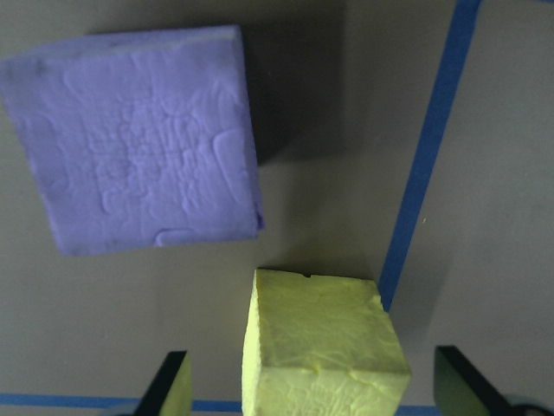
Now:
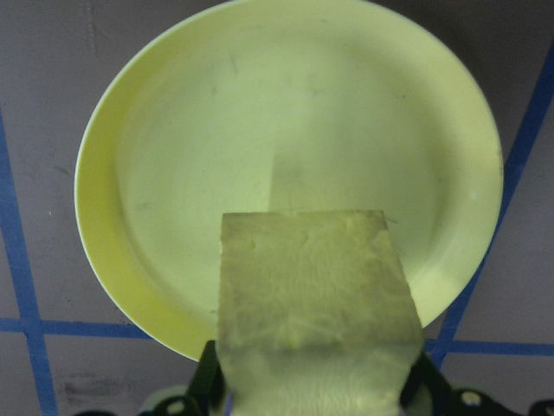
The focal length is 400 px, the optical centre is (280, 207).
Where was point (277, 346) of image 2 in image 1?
moved
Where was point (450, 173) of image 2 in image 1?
out of view
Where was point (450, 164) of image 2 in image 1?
out of view
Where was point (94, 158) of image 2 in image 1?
out of view
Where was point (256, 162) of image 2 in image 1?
out of view
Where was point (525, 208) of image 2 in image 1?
out of view
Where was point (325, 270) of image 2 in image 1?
moved
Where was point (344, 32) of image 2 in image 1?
out of view
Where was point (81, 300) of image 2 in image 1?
out of view
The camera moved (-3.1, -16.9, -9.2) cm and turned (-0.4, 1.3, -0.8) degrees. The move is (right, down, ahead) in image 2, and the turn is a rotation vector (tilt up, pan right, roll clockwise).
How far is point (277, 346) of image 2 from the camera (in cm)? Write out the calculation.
In image 1: it moved, so can't triangulate
Depth by eye ≈ 11.7 cm
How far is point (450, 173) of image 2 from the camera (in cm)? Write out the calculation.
In image 1: out of view, so can't triangulate
Depth by eye ≈ 18.5 cm
